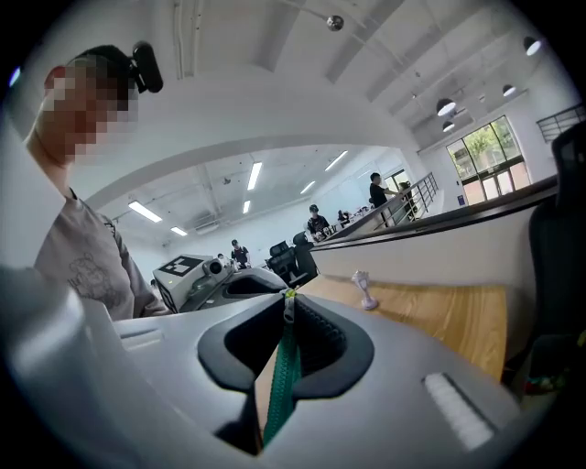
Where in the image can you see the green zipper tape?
(280,393)

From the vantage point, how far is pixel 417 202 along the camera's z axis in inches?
107.49

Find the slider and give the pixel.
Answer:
(287, 308)

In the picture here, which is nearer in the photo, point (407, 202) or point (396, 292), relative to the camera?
point (396, 292)

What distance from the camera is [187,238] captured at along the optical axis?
501.2 cm

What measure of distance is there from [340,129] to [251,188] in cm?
265.9

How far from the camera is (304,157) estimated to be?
480.5cm

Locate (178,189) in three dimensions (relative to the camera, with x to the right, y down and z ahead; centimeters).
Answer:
(-301.6, -106.5, 296.9)

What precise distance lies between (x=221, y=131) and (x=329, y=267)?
1540 millimetres

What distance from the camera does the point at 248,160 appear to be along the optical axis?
3638 mm

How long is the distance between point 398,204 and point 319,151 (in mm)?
3776

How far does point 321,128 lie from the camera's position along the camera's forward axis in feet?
5.178

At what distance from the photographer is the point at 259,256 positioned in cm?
603.9

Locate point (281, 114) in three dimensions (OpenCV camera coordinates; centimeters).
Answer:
(-12.8, -133.8, 134.6)

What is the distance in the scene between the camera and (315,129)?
151.8cm

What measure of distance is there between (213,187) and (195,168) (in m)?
1.396

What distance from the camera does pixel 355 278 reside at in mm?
557

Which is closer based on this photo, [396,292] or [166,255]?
[396,292]

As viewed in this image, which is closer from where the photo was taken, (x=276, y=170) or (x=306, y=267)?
(x=306, y=267)
